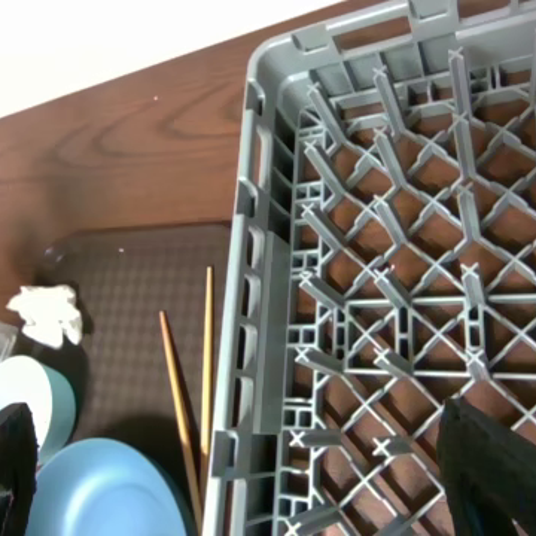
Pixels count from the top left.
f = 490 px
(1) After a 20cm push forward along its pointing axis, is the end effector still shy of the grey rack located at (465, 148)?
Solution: Yes
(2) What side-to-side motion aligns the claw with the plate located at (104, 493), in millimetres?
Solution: Left: 131mm
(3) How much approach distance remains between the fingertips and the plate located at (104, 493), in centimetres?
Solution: Approx. 25.2cm
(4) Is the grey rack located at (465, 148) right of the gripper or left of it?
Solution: Right
